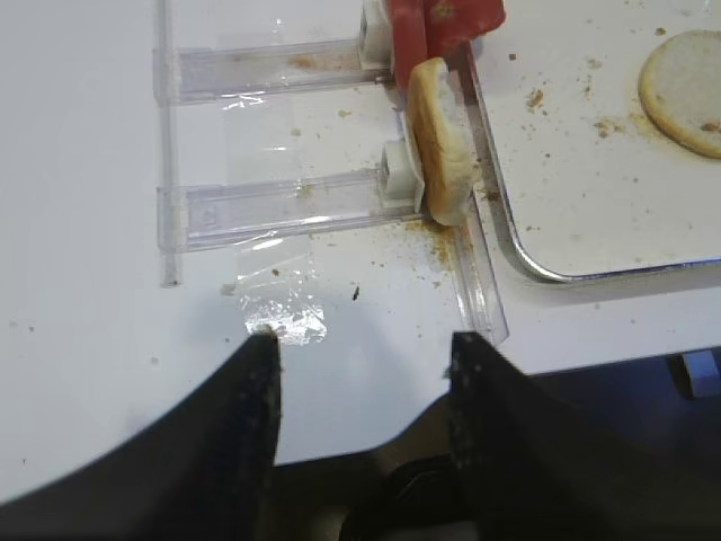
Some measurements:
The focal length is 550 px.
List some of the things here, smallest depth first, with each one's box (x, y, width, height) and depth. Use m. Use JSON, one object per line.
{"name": "bread slice", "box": [406, 57, 69, 168], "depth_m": 0.264}
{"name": "red plastic object", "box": [389, 0, 39, 95], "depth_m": 0.307}
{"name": "clear tape", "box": [234, 236, 94, 110], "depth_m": 0.317}
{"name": "red plastic object", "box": [424, 0, 82, 57], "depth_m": 0.330}
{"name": "metal tray", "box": [477, 0, 244, 282], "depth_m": 0.345}
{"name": "clear tape", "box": [222, 96, 79, 89], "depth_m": 0.351}
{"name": "round flat bread", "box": [639, 30, 82, 129], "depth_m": 0.363}

